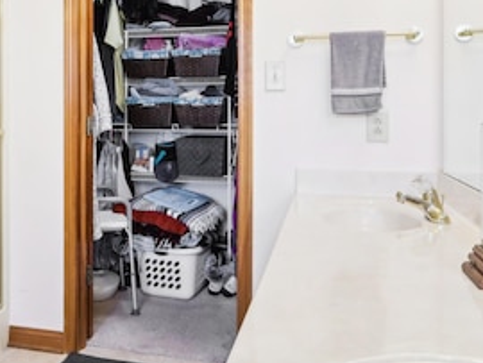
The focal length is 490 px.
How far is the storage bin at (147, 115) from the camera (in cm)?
302.5
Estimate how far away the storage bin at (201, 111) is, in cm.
297.3
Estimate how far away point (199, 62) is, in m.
2.942
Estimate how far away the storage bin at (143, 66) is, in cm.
301.2
